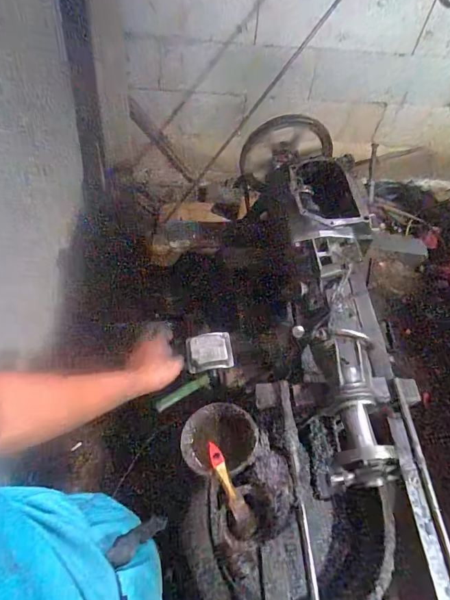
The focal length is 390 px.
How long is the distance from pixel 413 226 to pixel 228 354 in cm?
132.1

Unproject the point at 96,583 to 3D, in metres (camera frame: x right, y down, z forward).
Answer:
(-0.102, 0.223, 0.332)

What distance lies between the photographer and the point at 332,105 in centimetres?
153.0

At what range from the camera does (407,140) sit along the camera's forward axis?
1.645 meters

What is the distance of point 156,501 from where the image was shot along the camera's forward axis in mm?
667

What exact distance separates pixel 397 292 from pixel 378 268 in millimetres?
142

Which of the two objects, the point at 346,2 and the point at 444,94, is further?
the point at 444,94

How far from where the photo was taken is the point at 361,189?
5.342 feet

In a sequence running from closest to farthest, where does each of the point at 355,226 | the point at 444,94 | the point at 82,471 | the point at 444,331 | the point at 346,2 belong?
the point at 82,471, the point at 355,226, the point at 346,2, the point at 444,94, the point at 444,331

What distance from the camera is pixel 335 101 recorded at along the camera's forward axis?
1.513m

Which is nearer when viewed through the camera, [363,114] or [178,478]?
[178,478]

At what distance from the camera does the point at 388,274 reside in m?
1.698

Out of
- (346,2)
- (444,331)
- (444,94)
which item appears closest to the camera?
(346,2)

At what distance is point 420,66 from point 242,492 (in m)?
1.564

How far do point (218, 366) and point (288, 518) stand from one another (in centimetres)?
27.3

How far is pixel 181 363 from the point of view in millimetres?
672

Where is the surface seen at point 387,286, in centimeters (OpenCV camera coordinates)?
(71.9, -6.4, 172.2)

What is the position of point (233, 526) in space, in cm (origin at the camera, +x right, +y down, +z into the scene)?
(1.5, 34.6, 63.6)

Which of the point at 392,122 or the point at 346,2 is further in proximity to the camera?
the point at 392,122

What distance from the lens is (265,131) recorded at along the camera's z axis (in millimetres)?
903

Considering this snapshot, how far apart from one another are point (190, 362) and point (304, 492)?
0.297 m

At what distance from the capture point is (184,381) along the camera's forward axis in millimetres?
780

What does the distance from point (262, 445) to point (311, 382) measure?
13.7 cm
